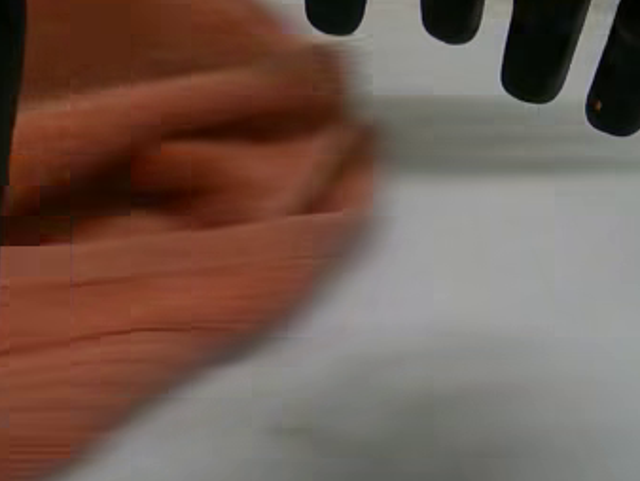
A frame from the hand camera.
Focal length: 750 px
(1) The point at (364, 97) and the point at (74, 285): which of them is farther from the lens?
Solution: The point at (364, 97), by depth.
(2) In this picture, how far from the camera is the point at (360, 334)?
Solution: Somewhere near 11.2 inches.
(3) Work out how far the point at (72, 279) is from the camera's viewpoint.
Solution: Estimated at 11.4 inches.
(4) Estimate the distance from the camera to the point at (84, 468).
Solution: It's roughly 8.8 inches from the lens.
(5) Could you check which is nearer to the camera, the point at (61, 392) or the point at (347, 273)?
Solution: The point at (61, 392), by the look of it.
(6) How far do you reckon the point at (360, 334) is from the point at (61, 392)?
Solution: Around 4.4 inches, point to point.
